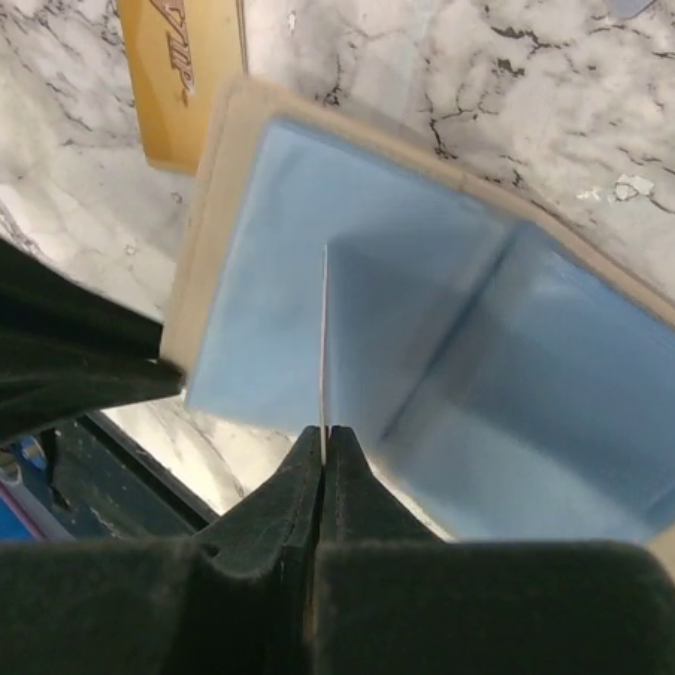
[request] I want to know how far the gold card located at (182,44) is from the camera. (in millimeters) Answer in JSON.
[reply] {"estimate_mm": 179}
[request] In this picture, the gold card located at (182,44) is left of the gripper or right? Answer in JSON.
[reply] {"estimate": "left"}
